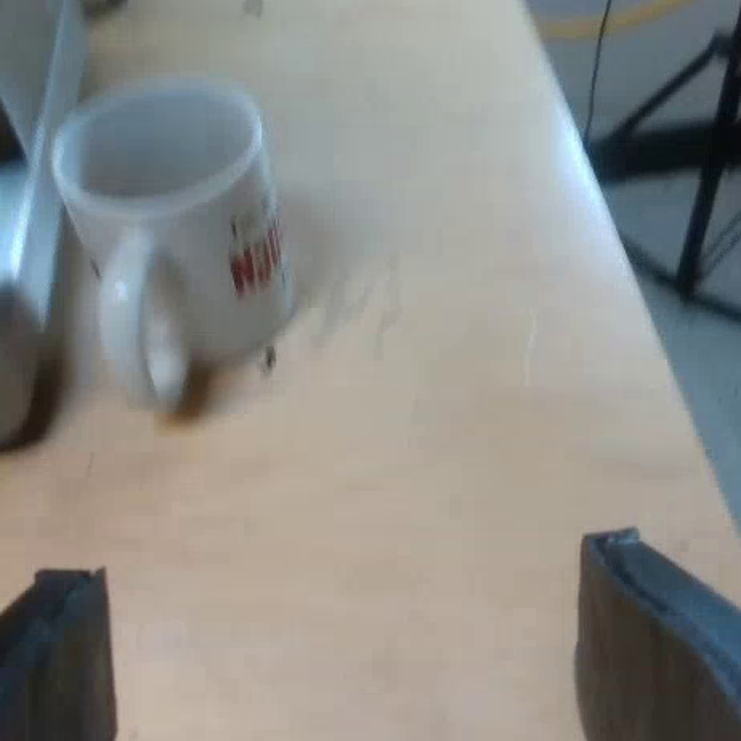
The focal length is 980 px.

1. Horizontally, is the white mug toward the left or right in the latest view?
Left.
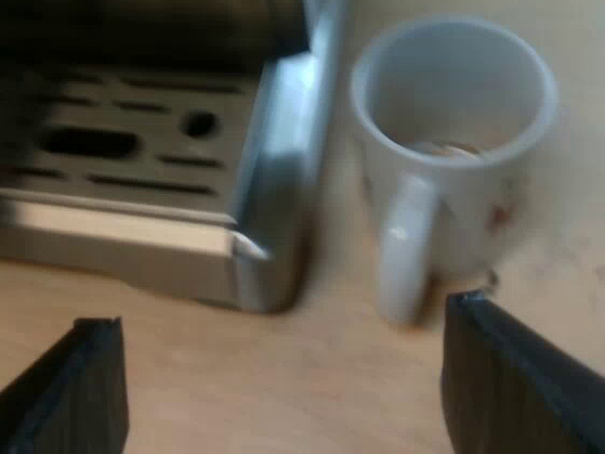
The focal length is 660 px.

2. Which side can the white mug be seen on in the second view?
Right.
